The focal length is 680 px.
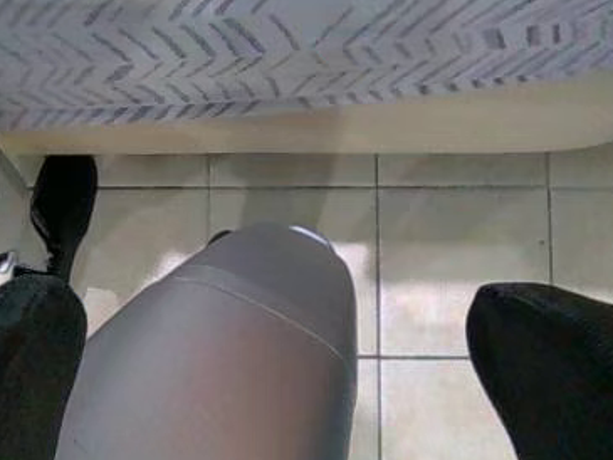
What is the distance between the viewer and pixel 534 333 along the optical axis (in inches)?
3.50

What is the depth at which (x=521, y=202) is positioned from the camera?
758 millimetres

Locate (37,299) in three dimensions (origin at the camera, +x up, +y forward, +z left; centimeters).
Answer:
(-0.9, 8.4, 3.4)

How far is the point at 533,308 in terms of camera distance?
0.295ft

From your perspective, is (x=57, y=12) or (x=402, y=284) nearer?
(x=57, y=12)

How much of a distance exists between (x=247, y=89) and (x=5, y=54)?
15.3cm

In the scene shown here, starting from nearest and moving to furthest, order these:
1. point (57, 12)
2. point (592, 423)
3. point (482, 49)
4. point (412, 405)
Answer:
1. point (592, 423)
2. point (57, 12)
3. point (482, 49)
4. point (412, 405)

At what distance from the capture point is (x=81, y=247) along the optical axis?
0.74 metres

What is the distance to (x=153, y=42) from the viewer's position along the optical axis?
388mm

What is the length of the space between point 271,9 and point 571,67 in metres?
0.21

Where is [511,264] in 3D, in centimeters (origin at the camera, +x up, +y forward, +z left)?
(-3.8, 75.5, -21.7)

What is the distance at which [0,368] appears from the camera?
0.07 m

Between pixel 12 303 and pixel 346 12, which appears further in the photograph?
pixel 346 12

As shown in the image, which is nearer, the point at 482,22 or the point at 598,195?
the point at 482,22

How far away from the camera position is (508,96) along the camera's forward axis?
523mm

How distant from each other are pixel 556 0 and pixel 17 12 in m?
0.28

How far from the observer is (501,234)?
756 mm

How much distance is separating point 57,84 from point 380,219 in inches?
16.17

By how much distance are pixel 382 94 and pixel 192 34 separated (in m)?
0.15

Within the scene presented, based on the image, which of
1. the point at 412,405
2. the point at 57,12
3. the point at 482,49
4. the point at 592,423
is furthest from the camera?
the point at 412,405

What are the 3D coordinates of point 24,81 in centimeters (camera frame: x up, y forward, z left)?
(9.5, 42.3, 18.0)

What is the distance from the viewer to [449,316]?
2.468 ft

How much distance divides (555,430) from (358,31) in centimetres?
33.6
